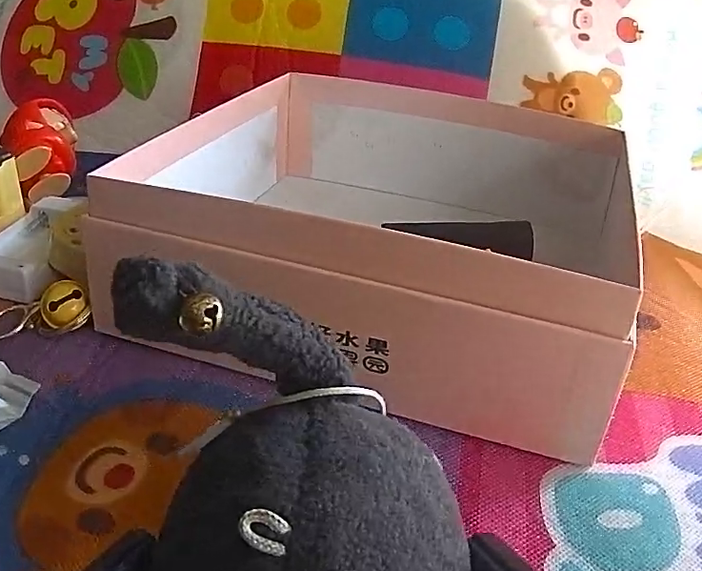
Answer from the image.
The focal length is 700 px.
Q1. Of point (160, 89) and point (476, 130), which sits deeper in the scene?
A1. It would be point (160, 89).

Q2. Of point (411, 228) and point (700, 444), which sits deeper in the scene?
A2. It would be point (411, 228).

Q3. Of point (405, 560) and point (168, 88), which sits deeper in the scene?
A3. It would be point (168, 88).

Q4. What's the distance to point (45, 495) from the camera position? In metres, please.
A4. Close to 0.198 metres.

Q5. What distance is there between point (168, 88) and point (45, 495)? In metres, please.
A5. Around 0.346 metres, point to point.

